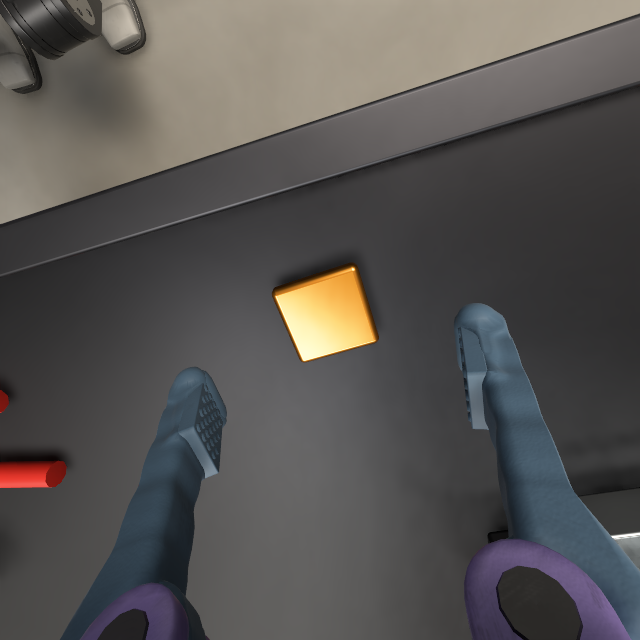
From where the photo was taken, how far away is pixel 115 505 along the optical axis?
1.234ft

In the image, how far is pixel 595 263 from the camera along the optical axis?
237 millimetres

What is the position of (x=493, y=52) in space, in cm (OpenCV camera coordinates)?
(46.7, -72.0, 84.9)

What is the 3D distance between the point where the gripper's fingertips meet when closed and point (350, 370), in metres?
0.154

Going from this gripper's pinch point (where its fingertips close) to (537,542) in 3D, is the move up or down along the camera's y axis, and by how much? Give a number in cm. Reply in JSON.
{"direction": "down", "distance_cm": 1.7}

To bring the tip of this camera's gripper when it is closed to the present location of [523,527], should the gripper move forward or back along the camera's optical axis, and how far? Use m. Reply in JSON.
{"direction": "back", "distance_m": 0.081}

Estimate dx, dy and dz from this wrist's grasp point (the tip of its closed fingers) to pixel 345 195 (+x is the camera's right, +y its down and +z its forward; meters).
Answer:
(0.013, -0.107, 0.088)

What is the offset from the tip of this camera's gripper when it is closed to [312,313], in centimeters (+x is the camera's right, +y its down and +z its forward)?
(-1.1, -2.4, 11.2)

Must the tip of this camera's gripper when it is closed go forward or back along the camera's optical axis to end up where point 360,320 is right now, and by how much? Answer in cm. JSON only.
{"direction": "forward", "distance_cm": 11.3}

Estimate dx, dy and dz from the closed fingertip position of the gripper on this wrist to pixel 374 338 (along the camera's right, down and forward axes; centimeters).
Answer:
(3.9, -0.4, 12.0)

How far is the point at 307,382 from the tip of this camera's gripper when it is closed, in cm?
16.2

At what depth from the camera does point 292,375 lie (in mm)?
289

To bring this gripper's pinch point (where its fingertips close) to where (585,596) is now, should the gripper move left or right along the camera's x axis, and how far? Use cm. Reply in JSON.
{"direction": "right", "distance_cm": 3.0}

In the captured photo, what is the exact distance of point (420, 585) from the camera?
1.405 ft

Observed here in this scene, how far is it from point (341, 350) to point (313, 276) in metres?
0.066

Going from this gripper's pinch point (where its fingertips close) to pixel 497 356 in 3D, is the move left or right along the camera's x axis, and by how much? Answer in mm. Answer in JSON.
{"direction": "right", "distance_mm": 49}

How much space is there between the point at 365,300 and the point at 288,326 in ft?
0.210

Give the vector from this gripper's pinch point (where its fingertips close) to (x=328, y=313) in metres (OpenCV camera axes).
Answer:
(0.002, -0.024, 0.111)

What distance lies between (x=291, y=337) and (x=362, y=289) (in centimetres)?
6.9

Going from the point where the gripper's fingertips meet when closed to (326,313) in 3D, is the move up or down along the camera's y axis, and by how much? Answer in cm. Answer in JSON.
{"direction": "up", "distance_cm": 2.4}
